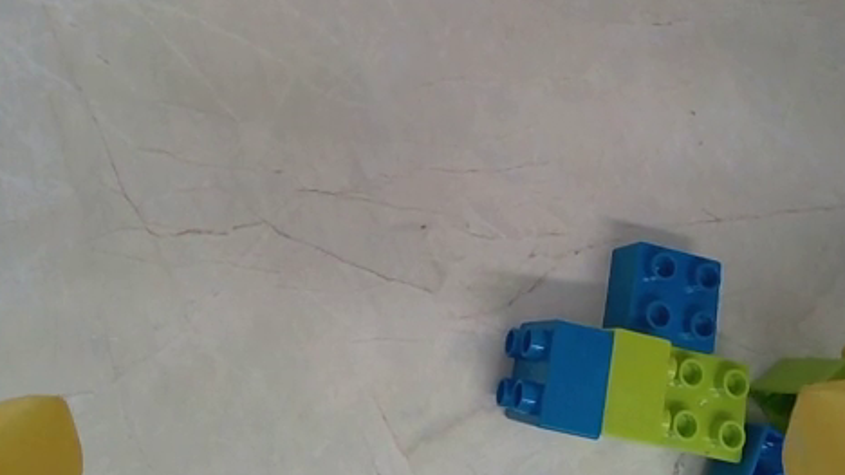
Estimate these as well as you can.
Q: If you counted objects on each side of the photo's vertical midline, which side's count, right or left, would include the small blue plastic brick at <553, 389>?
A: Right
Q: If this image were split down the middle into two tiles, which tile would lack the small blue plastic brick at <553, 389>, left or right?
A: Left
Q: Does a leftward nudge carry the lime green lego at <677, 398> away from the centre or toward the centre of the image?
A: Toward the centre
Q: Suppose the photo fades out column by column, beginning on the left. Is the lime green lego at <677, 398> gone before the middle of the picture?
A: No
